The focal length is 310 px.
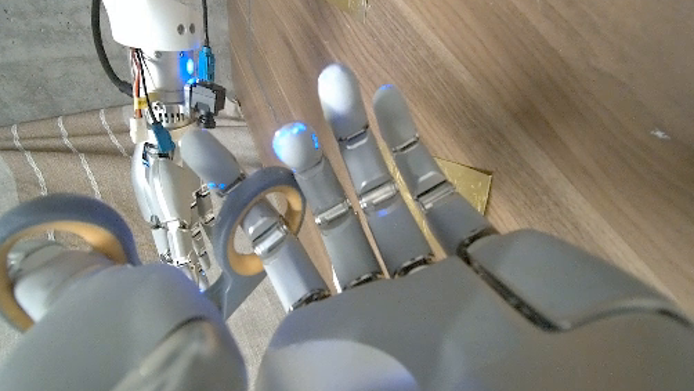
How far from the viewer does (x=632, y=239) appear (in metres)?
0.17

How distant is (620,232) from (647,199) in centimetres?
2.1

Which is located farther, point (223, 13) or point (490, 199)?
point (223, 13)

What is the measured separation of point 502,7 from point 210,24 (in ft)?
2.94

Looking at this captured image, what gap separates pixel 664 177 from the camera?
0.16 meters

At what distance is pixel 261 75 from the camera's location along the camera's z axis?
27.75 inches

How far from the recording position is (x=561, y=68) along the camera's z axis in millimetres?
185

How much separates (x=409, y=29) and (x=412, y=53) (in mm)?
18

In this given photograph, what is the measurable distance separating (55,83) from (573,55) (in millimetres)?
1115

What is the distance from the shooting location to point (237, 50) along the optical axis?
0.86m

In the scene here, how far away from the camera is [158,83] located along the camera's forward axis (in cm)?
27.3

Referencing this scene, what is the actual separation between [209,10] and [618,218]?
38.43 inches

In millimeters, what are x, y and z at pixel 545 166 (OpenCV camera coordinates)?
(124, -17, 205)

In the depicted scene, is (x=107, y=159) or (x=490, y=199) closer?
(x=490, y=199)

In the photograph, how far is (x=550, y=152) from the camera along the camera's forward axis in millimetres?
199

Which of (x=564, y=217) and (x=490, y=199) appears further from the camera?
(x=490, y=199)

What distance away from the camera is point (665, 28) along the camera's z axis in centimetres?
14.7

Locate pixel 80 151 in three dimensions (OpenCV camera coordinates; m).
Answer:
(-0.741, -0.113, 0.803)

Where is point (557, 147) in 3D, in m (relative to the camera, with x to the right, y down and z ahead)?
(0.125, -0.026, 0.195)

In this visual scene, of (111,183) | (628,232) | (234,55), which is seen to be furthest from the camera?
(234,55)

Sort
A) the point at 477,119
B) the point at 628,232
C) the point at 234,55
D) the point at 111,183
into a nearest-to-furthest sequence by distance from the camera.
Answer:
1. the point at 628,232
2. the point at 477,119
3. the point at 111,183
4. the point at 234,55

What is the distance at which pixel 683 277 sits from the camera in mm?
161

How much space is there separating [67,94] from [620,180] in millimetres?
1157
